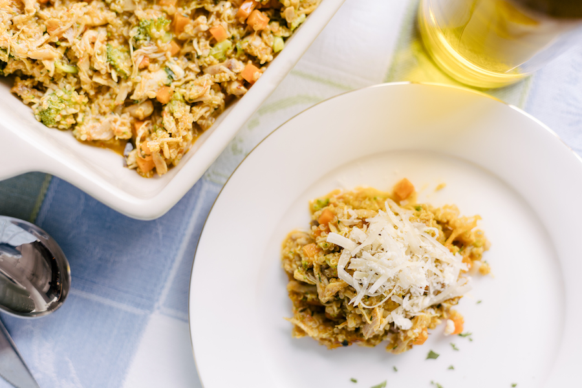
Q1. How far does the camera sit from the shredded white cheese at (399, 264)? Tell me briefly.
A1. The depth is 10.1 inches.

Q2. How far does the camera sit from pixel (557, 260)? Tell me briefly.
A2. The depth is 11.9 inches.

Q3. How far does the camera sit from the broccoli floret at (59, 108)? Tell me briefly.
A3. The depth is 9.9 inches.

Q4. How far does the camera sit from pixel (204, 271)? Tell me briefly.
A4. The depth is 11.5 inches.

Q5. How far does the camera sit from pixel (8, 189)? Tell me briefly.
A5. The depth is 12.7 inches.

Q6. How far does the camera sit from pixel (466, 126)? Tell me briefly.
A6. The depth is 11.5 inches.

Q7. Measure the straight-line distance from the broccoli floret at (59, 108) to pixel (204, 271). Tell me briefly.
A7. Just about 4.9 inches.

